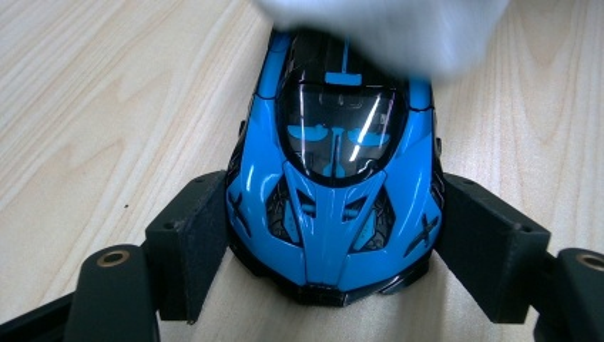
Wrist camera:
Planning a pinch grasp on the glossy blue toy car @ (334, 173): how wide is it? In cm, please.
6.0cm
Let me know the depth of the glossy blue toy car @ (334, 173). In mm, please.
83mm
